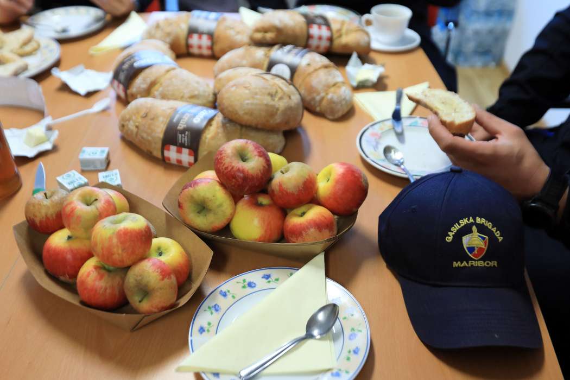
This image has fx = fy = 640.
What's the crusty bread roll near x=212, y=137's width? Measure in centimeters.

8.8

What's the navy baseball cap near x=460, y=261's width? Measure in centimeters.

20.4

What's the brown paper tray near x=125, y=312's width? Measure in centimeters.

16.0

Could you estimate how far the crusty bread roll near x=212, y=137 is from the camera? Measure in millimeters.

920

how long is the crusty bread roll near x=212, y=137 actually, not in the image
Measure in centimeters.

24.9

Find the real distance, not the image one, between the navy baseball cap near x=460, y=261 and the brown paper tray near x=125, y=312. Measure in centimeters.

37.1

